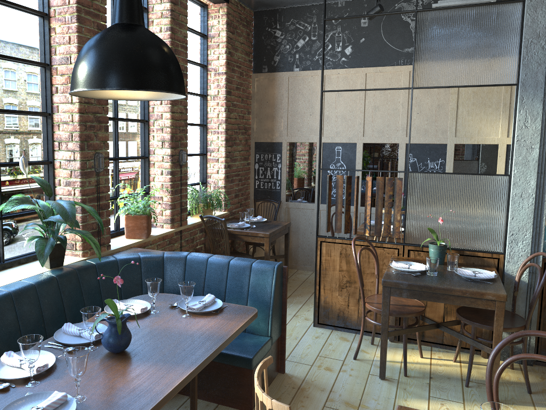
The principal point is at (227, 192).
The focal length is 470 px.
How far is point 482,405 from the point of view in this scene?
53.1 inches

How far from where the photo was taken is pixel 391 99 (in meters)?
5.44

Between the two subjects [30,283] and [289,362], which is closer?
[30,283]

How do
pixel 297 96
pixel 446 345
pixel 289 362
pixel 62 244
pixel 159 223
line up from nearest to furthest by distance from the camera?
pixel 62 244 < pixel 289 362 < pixel 446 345 < pixel 159 223 < pixel 297 96

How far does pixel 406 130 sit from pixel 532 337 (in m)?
2.62

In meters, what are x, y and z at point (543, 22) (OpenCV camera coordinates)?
(2.20, -1.19, 3.29)

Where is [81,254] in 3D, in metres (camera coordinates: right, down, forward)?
(-1.05, 0.44, 3.37)

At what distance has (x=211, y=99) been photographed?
5505 millimetres

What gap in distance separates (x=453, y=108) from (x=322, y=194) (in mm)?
1755

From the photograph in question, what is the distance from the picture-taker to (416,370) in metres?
3.45

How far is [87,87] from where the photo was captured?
1.92 metres

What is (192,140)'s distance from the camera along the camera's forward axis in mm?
5353

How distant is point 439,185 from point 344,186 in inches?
80.4

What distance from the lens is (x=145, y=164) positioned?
4501 millimetres

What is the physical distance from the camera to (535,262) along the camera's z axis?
3453 millimetres

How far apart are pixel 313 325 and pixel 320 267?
0.54m

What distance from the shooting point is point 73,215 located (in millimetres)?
2848

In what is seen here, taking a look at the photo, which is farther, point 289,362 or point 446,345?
point 446,345

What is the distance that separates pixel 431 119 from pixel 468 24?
186cm

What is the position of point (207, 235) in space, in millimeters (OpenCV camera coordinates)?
(-213, 442, 4854)

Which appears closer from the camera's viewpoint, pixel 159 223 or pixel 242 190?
pixel 159 223

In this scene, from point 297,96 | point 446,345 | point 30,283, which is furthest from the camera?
point 297,96

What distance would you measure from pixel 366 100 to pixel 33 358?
472 cm
